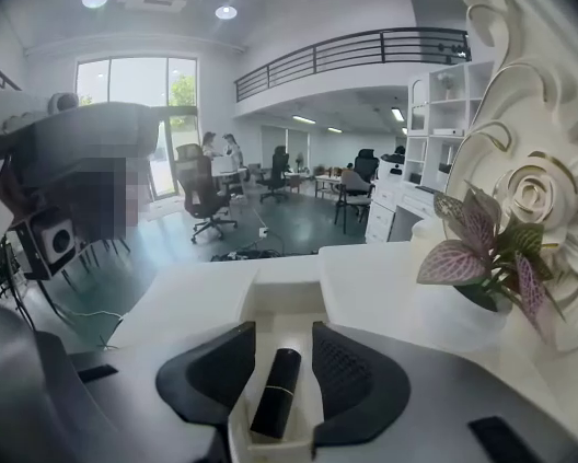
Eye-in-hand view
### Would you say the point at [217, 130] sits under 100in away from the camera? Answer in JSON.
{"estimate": false}

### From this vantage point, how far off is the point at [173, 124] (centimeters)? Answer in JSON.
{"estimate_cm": 357.7}

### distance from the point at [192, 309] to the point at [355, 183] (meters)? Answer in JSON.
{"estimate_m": 2.397}

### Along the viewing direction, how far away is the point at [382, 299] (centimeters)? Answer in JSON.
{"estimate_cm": 11.4}

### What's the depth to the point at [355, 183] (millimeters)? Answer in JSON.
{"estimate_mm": 2204}

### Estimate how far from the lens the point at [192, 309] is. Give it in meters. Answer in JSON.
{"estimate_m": 0.211}

